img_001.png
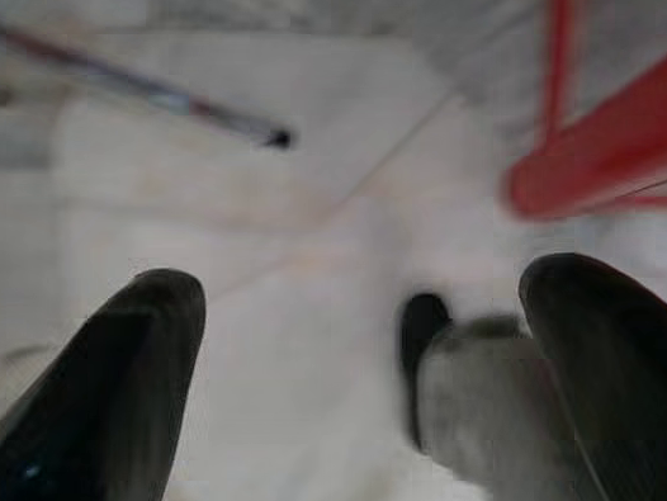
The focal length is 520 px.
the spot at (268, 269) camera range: 67 cm.
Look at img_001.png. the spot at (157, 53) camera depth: 73 cm.
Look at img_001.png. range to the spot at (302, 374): 66 cm.
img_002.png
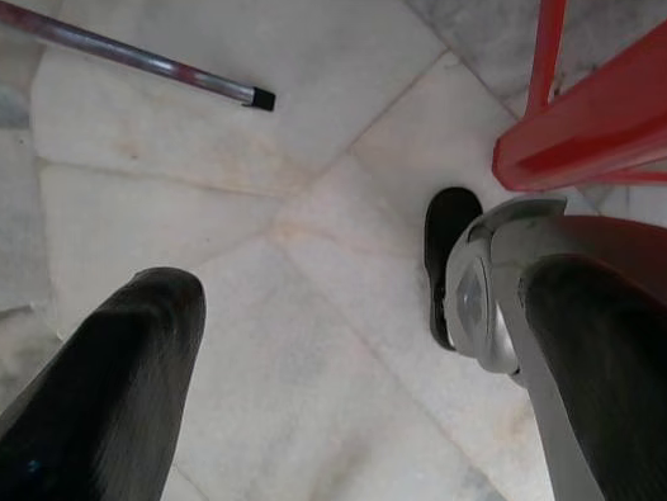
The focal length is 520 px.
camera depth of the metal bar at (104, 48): 47 cm.
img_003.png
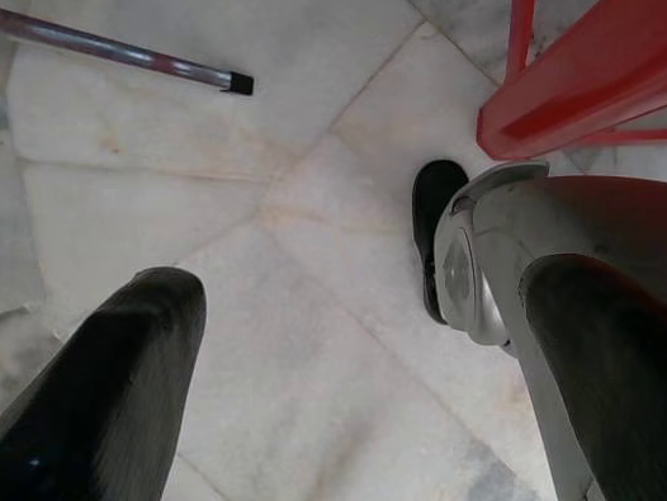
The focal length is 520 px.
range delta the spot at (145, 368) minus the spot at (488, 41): -52 cm.
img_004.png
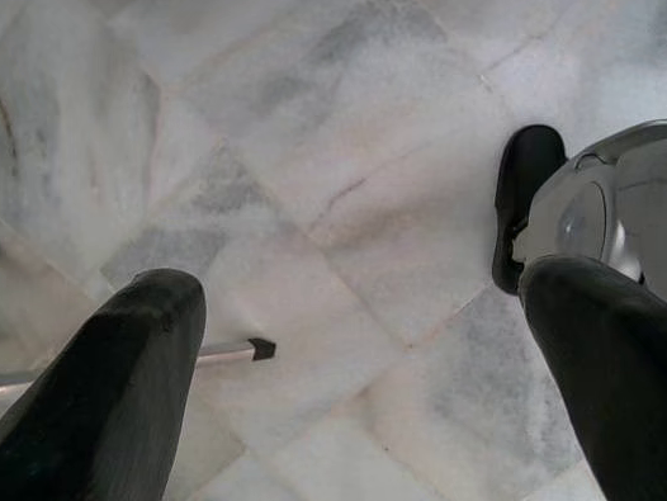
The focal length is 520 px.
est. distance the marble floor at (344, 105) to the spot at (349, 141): 4 cm.
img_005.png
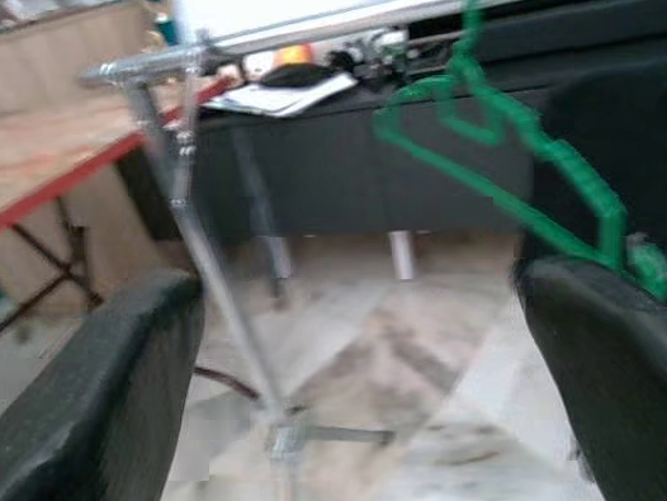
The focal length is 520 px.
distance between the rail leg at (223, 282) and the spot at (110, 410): 64 cm.
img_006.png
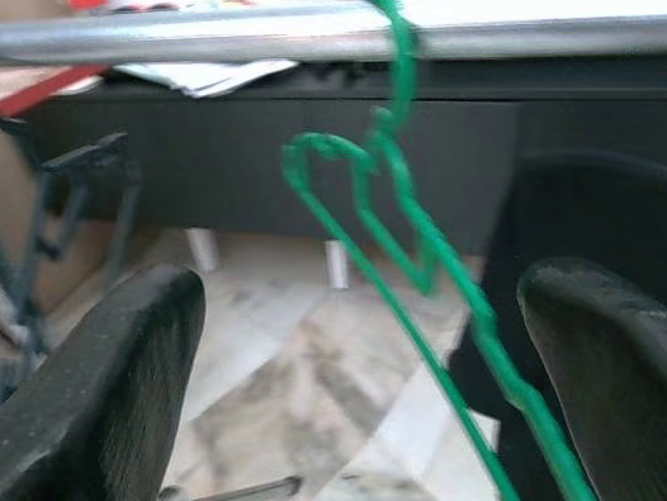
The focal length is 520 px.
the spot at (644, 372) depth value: 7 cm.
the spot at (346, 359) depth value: 114 cm.
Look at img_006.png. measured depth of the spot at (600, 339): 8 cm.
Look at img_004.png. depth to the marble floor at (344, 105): 61 cm.
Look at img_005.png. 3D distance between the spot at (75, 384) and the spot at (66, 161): 75 cm.
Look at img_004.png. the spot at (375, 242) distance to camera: 64 cm.
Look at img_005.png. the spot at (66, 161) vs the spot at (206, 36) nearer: The spot at (206, 36).
